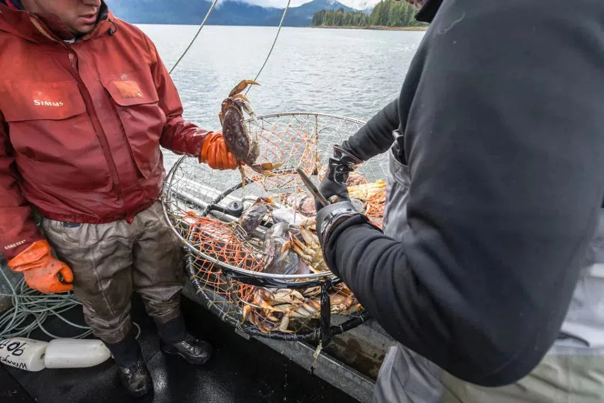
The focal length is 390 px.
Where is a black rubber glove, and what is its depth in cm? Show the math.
Pixel: (332, 221)
Edge pixels: (319, 243), (351, 202)
Size in the image = sqrt((351 - 319)^2 + (243 - 202)^2) = 52 px
Real size: about 10.8 cm
Depth = focal length * real size / size in the image = 390 * 10.8 / 52 = 81.0 cm
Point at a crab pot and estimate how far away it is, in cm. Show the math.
Pixel: (269, 230)
Edge pixels: (262, 335), (280, 114)
Size in the image = sqrt((280 - 262)^2 + (335 - 114)^2) = 222 px
Real size: about 89.0 cm
Depth = focal length * real size / size in the image = 390 * 89.0 / 222 = 156.4 cm
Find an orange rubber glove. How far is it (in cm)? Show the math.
Pixel: (42, 269)
Edge pixels: (19, 253), (72, 289)
Size in the image = sqrt((72 - 19)^2 + (289 - 253)^2) = 64 px
Real size: about 20.4 cm
Depth = focal length * real size / size in the image = 390 * 20.4 / 64 = 124.3 cm
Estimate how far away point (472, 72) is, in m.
0.533
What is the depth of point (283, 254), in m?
1.405
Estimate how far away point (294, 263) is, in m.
1.402
